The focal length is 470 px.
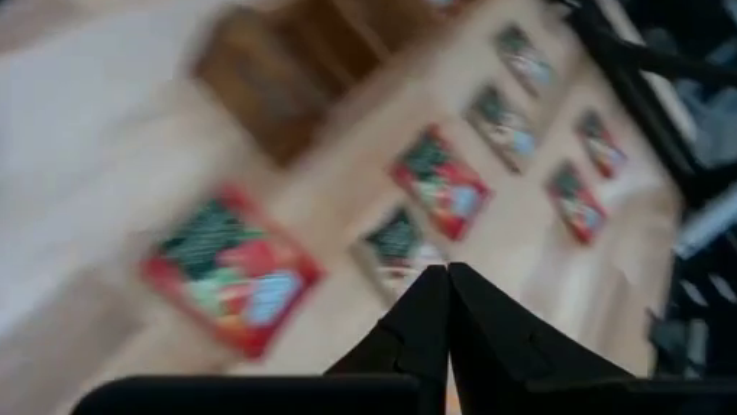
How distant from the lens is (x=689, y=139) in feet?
2.049

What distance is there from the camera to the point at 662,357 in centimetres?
45.1

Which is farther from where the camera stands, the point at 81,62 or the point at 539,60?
the point at 539,60

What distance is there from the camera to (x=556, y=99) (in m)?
0.489

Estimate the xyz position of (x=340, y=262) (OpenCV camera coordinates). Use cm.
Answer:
(-1.6, 3.3, 28.7)

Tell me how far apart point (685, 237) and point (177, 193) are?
1.904 feet

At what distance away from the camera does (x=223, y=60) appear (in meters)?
0.246

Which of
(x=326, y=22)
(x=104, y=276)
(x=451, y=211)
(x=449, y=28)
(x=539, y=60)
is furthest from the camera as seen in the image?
(x=539, y=60)

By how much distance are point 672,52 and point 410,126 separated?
0.394m

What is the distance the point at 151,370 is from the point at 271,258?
0.253 feet

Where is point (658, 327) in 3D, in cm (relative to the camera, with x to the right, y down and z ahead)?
(30.0, 12.5, 46.1)

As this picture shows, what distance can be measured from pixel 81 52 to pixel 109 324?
13.4 cm

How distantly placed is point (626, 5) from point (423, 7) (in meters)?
0.510

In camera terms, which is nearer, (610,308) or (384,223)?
(384,223)

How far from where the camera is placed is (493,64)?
0.442m

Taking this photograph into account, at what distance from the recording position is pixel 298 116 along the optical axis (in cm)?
25.8

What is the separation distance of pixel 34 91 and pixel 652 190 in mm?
604

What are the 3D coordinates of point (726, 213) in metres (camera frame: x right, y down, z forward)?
(0.445, 0.007, 0.546)

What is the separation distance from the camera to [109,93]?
0.798 ft

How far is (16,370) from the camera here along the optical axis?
194 millimetres

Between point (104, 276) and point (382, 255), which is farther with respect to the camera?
point (382, 255)

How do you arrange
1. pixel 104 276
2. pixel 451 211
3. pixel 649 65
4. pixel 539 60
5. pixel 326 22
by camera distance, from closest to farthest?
pixel 104 276, pixel 326 22, pixel 451 211, pixel 539 60, pixel 649 65

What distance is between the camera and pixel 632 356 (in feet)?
1.401
